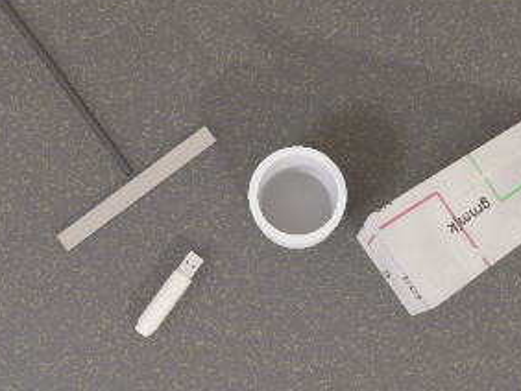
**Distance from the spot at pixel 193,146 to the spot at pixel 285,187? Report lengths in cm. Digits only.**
5.2

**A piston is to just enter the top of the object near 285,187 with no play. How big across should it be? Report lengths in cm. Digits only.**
3.9

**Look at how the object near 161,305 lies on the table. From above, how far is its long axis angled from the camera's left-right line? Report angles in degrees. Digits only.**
54

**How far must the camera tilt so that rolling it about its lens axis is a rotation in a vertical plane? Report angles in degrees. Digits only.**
82

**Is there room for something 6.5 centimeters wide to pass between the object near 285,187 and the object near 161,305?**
nope

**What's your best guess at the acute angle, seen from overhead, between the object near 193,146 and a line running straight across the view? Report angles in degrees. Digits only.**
37

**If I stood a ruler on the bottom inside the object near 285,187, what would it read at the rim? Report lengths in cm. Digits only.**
4.3

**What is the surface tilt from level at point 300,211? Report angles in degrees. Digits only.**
0

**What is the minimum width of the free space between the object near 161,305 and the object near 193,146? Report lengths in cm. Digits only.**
3.9

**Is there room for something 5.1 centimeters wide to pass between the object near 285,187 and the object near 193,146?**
nope

